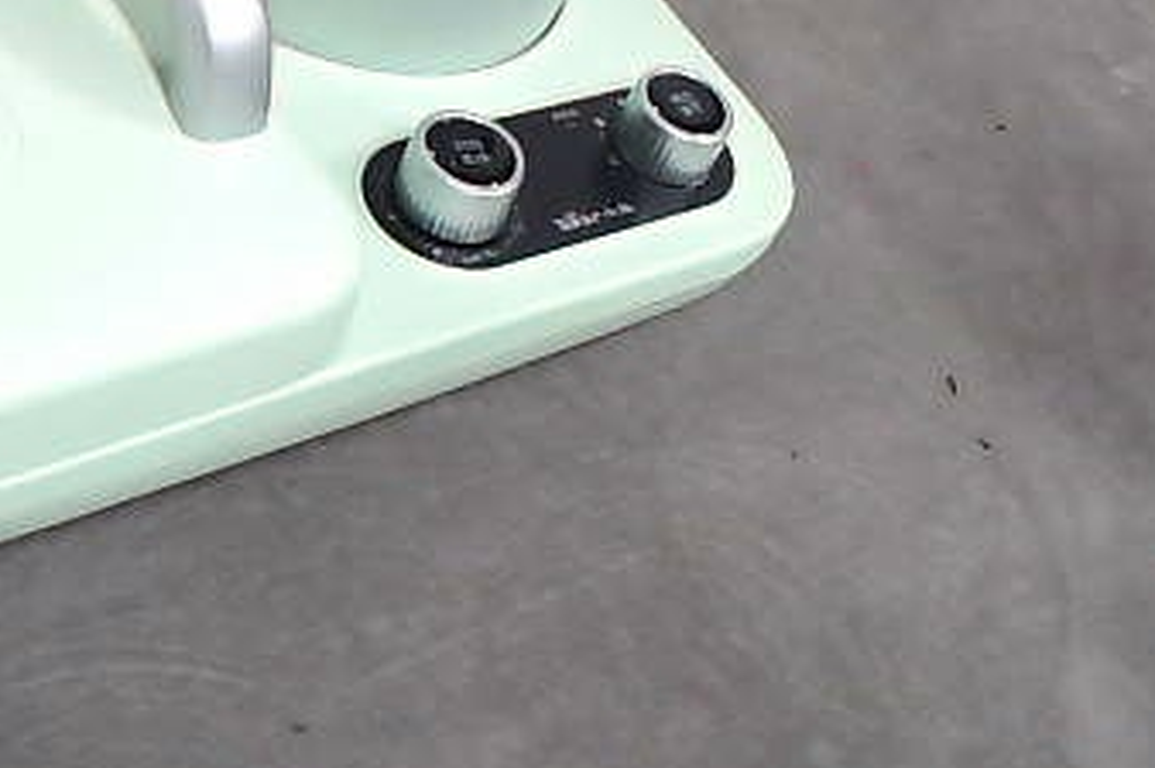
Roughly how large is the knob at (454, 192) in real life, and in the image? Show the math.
Actual size ~ 3.6 cm
Opposite edges: (439, 239), (479, 118)
Apparent size = sqrt((479 - 439)**2 + (239 - 118)**2) = 127 px
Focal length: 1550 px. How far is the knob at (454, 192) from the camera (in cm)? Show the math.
Distance from the camera = focal length * actual size / apparent size = 1550 * 3.6 / 127 = 43.9 cm
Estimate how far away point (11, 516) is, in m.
0.35
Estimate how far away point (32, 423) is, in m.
0.33
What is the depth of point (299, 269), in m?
0.36
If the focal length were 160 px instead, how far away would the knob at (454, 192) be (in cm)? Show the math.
Distance from the camera = focal length * actual size / apparent size = 160 * 3.6 / 127 = 4.5 cm
